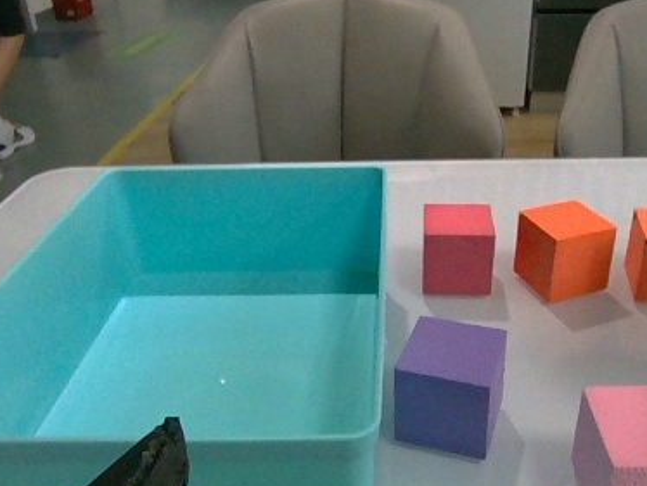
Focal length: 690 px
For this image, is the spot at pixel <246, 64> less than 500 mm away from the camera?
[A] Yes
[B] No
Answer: B
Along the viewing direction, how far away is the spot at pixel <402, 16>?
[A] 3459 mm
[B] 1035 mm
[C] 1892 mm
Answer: B
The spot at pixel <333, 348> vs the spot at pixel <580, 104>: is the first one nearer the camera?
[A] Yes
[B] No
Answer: A
